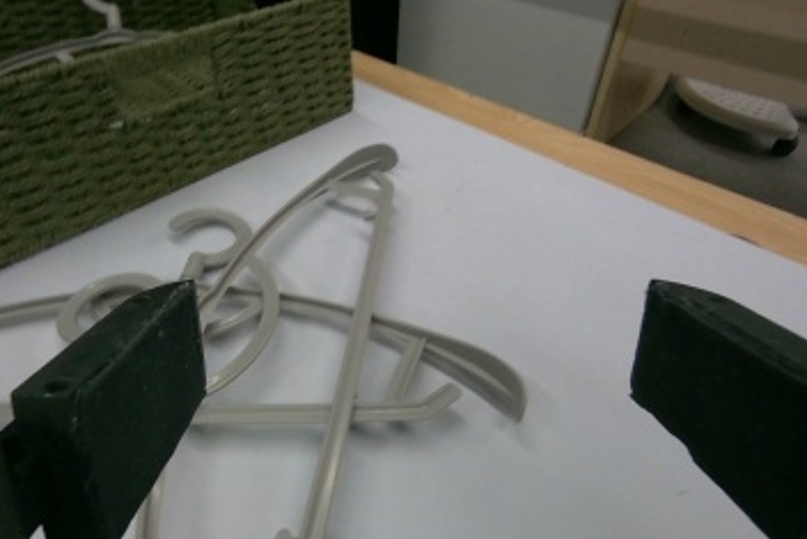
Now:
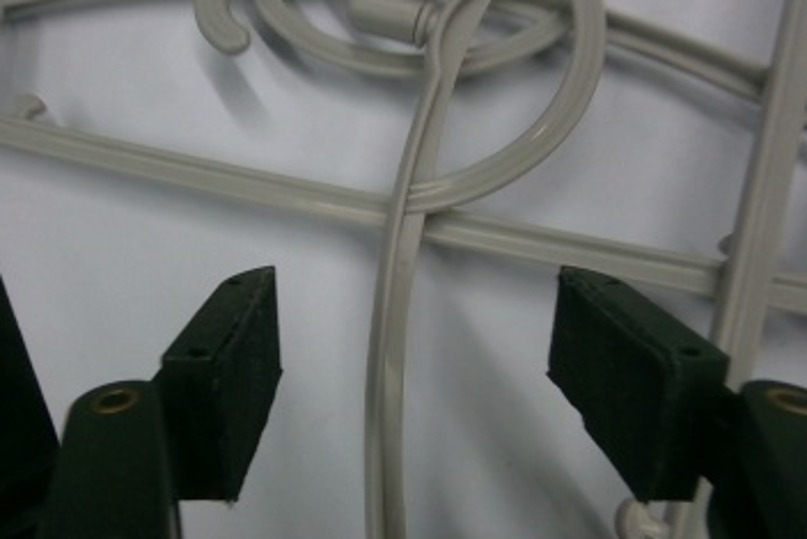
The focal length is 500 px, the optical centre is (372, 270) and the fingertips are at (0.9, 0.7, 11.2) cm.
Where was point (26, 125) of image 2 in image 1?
out of view
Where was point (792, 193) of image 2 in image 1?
[380, 362]
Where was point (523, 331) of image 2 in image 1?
[248, 467]
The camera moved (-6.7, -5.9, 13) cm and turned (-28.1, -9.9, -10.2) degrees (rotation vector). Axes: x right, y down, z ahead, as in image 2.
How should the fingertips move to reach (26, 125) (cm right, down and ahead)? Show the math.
In image 1: out of view, so can't triangulate
Depth by eye: about 17.0 cm
Right of the camera: about -11.9 cm
Down from the camera: about -5.0 cm
From the fingertips = (right, down, depth) - fingertips = (-11.9, -5.0, 17.0) - (0.9, 0.7, 11.2) = (-12.8, -5.7, 5.8) cm
Is that point where the fingertips would close? no
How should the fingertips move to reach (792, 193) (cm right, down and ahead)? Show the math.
In image 1: (380, 362)
Lens distortion: small
Corrected for the turn = (380, 362) rotated by (28.1, 9.9, 10.2) degrees = (476, 119)
Disparity in x = 476 - 792 = -316 px
Pixels from centre = 476 - 372 = 104 px
Depth = (focal length * move right - pixels from centre * move ahead) / disparity = (500 * (-6.7) - 104 * 13) / (-316) = (-3350 - 1352) / (-316) = -4702 / (-316) = 14.9 cm
Right of the camera = (x - centre x) * depth / focal length = (792 - 372) * 14.9 / 500 = 12.5 cm
Down from the camera = (y - centre y) * depth / focal length = (193 - 270) * 14.9 / 500 = -2.3 cm
From the fingertips = (right, down, depth) - fingertips = (12.5, -2.3, 14.9) - (0.9, 0.7, 11.2) = (11.6, -3.0, 3.7) cm
Is that point where the fingertips would close? no
